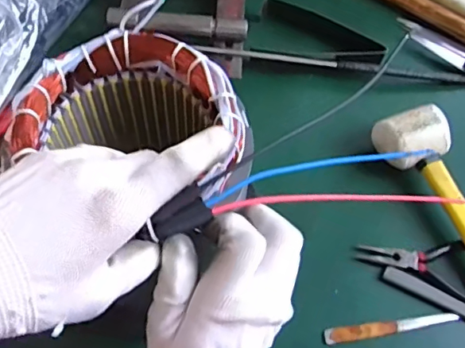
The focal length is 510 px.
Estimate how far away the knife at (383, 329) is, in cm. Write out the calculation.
Edges: (323, 338), (457, 315)
Real size across the line of sight ≈ 11.0 cm
Size in the image = √((457 − 323)² + (338 − 315)²) = 136 px
Depth = focal length × real size / size in the image = 510 × 11.0 / 136 = 41.2 cm
